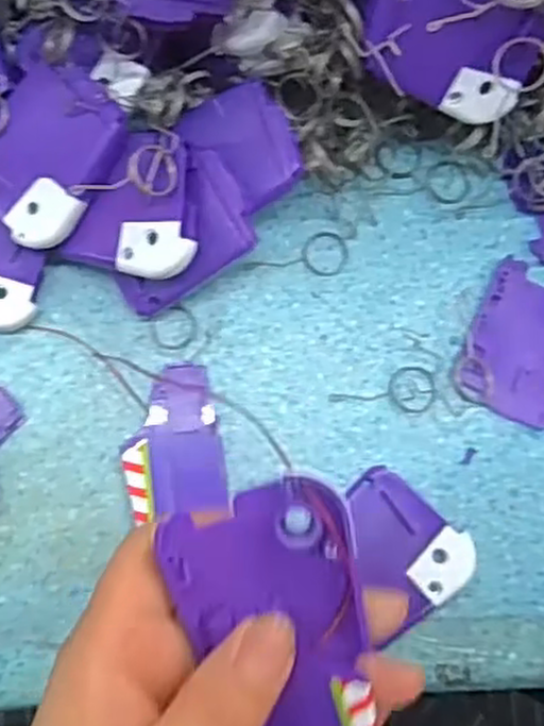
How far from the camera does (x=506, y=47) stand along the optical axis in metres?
0.280

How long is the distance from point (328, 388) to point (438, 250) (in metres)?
0.073

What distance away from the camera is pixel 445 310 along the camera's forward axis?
0.331m

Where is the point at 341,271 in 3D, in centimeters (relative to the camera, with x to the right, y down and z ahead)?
(2.8, -3.8, 32.9)

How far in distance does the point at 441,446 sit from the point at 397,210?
0.096 m

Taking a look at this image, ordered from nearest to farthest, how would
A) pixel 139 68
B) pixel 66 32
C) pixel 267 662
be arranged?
pixel 267 662 < pixel 66 32 < pixel 139 68

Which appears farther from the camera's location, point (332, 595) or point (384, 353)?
point (384, 353)

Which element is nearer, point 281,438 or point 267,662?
point 267,662

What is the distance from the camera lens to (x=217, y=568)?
0.751ft

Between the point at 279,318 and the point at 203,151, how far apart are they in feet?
0.243

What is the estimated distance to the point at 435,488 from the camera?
12.72 inches

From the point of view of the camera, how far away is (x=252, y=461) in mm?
318

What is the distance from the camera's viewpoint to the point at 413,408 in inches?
12.76

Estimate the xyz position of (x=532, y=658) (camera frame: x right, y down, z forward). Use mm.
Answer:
(95, 108, 319)

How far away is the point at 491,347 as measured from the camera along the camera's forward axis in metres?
0.325

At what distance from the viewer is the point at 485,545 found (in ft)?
1.055

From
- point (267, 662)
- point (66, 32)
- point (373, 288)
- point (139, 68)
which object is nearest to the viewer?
point (267, 662)

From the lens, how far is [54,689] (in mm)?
217

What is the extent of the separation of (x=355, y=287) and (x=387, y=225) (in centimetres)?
2.9

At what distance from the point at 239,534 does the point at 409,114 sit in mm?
182

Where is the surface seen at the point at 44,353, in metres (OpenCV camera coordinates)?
(-0.091, -0.004, 0.313)

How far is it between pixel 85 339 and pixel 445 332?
144 millimetres
